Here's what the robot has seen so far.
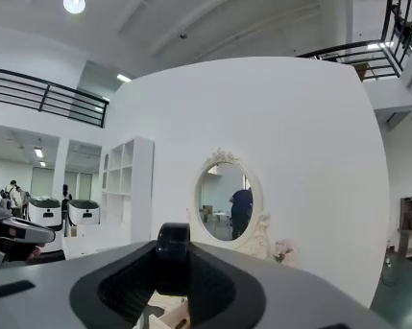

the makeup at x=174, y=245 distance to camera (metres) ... 0.08
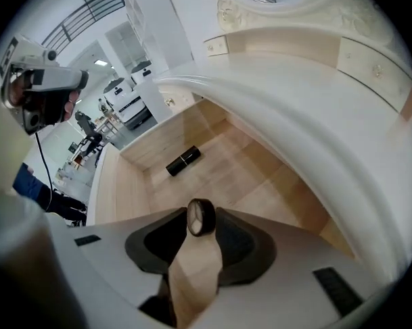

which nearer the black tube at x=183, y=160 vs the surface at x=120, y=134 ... black tube at x=183, y=160
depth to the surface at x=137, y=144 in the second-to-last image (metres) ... 1.41
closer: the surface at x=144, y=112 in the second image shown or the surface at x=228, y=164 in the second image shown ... surface at x=228, y=164 in the second image shown
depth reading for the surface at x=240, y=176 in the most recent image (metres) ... 0.17
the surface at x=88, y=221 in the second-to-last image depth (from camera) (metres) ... 1.86
